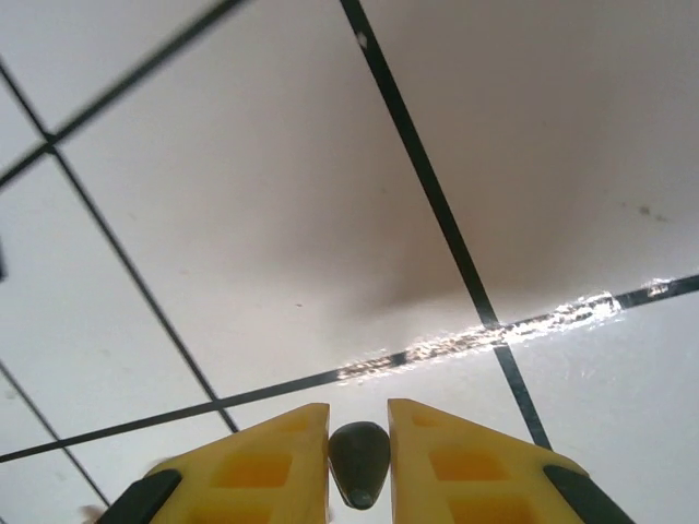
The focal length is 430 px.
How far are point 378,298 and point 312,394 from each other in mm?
43

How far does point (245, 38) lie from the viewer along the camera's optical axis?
10.1 cm

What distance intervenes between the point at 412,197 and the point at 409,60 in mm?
30

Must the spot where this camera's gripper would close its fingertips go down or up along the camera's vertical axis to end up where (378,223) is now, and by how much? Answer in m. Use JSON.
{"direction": "up", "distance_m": 0.045}

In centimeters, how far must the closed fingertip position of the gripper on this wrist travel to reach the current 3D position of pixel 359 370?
3.7

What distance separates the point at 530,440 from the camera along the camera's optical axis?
12.2cm

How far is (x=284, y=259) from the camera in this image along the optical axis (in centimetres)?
12.2

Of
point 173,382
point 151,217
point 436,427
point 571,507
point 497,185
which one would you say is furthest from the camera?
point 173,382

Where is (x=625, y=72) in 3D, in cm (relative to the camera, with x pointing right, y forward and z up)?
(5.4, 8.3, 3.8)

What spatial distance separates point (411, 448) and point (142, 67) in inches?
4.41

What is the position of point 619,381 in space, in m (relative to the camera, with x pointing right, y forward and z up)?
(0.068, 0.107, -0.029)

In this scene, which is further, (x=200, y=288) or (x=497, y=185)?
(x=200, y=288)

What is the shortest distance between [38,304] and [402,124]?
15.1cm

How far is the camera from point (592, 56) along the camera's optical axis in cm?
8.3

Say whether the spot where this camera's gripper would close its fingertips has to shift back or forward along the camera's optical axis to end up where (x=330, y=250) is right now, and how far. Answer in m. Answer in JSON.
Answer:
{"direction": "forward", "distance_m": 0.024}

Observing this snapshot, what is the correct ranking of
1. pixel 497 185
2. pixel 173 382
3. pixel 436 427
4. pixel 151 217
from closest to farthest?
1. pixel 436 427
2. pixel 497 185
3. pixel 151 217
4. pixel 173 382

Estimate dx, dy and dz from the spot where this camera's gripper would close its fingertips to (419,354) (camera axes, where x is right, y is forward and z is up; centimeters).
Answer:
(1.8, 2.8, 1.0)

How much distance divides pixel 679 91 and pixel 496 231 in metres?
0.043

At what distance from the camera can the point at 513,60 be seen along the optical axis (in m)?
0.087

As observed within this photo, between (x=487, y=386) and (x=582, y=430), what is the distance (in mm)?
27

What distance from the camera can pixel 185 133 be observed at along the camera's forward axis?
4.55 inches

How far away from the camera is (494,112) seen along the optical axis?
92mm

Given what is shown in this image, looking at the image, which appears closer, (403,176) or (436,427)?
(436,427)

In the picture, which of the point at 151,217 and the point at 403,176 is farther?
the point at 151,217

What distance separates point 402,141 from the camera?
0.328ft

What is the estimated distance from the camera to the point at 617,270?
9.7 centimetres

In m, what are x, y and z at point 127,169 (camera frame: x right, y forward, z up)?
(-0.065, 0.126, 0.028)
